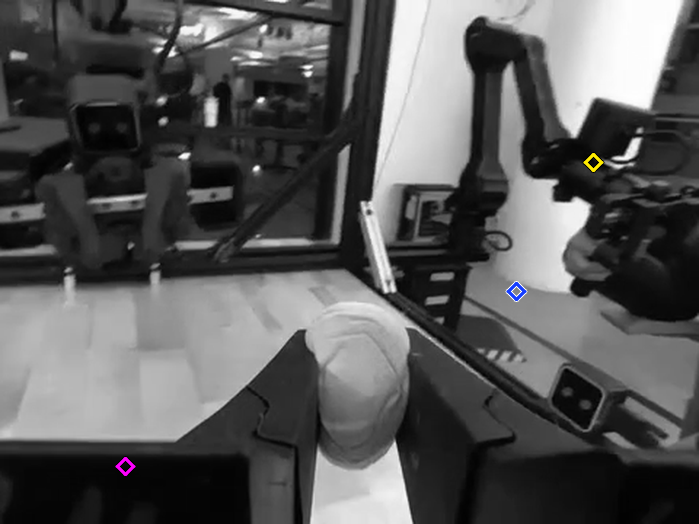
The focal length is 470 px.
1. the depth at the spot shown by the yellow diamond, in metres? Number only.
0.62
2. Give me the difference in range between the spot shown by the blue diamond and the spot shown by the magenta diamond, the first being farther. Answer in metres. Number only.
3.26
